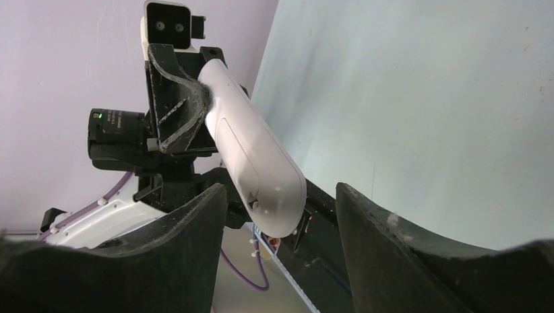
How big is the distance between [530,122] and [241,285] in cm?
55.4

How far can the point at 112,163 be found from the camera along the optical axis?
1.035 ft

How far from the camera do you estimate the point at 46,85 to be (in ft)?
1.876

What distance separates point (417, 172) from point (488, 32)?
0.492 feet

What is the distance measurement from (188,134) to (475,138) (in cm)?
25.7

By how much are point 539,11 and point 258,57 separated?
23.29 inches

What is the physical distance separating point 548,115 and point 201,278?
281 millimetres

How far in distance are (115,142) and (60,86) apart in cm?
40.3

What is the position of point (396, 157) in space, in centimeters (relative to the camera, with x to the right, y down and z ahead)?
(14.1, 0.1, 33.8)

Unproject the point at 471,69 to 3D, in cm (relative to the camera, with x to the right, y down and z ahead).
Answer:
(19.1, -8.5, 27.9)

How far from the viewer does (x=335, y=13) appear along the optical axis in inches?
18.56

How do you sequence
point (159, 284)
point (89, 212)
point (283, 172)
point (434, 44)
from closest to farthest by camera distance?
point (159, 284), point (283, 172), point (434, 44), point (89, 212)

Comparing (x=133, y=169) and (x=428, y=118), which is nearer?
(x=428, y=118)

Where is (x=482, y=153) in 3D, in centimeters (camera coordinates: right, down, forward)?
(18.9, -0.3, 26.1)

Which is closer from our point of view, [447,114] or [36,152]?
[447,114]

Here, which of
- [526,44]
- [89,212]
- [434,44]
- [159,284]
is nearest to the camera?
[159,284]

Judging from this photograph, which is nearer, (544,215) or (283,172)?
(283,172)

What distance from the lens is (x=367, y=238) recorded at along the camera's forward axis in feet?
0.312

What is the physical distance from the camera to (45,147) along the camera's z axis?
0.603 m

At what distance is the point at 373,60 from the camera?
1.275ft

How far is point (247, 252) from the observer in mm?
605

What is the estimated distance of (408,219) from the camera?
1.029ft

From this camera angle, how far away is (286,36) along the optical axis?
0.605 meters
